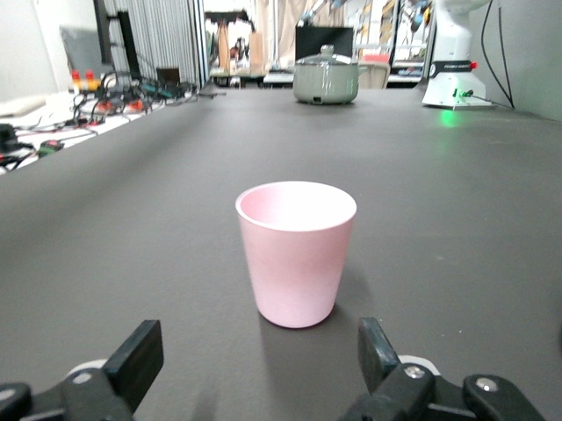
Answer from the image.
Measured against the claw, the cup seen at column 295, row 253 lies right.
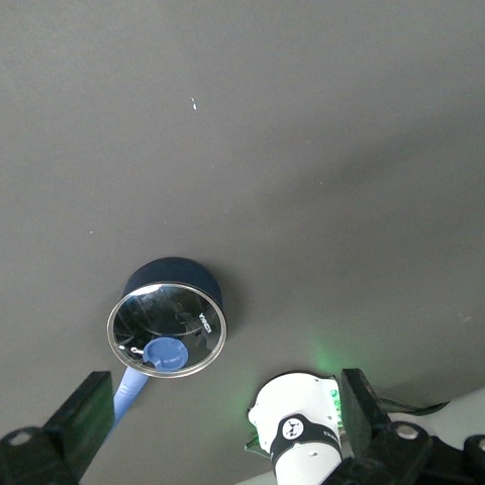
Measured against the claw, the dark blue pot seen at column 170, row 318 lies left.
